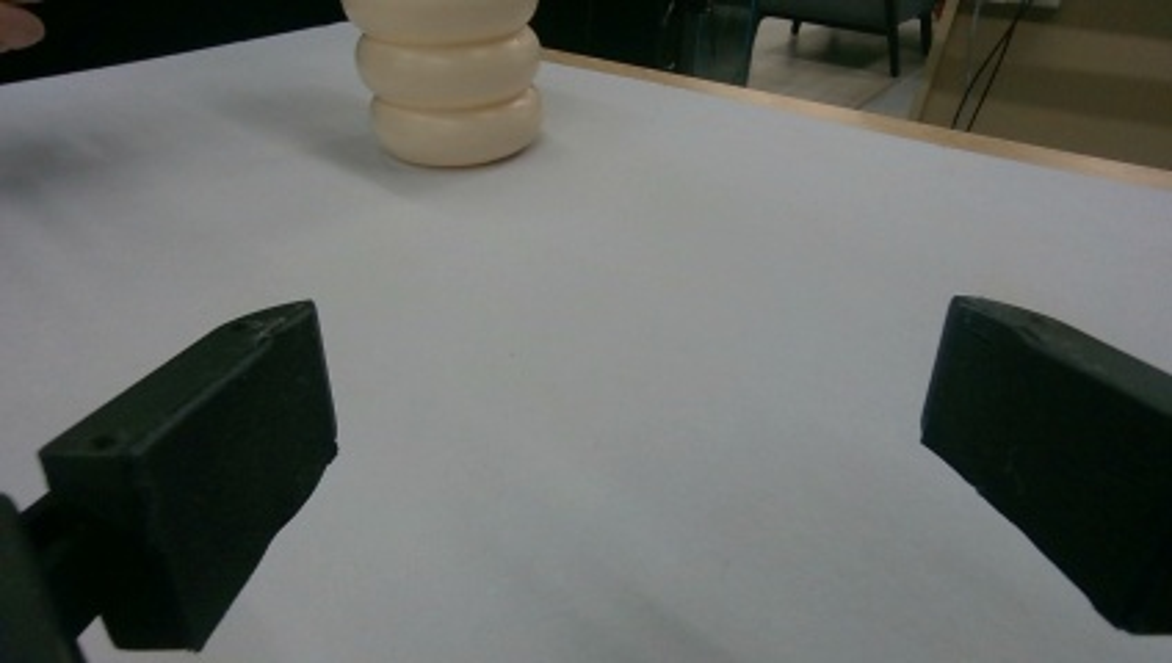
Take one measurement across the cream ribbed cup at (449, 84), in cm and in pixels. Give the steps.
Real size ≈ 9.0 cm
Opposite edges: (366, 84), (534, 84)
Size in pixels = 534 − 366 = 168 px
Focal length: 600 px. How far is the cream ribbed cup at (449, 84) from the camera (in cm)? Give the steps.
Depth = focal length × real size ÷ size in pixels = 600 × 9.0 ÷ 168 = 32.1 cm
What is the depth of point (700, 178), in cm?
33.1
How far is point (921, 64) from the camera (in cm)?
299.6
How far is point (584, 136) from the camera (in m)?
0.381
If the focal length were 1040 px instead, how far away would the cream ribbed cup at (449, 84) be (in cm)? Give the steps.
Depth = focal length × real size ÷ size in pixels = 1040 × 9.0 ÷ 168 = 55.7 cm
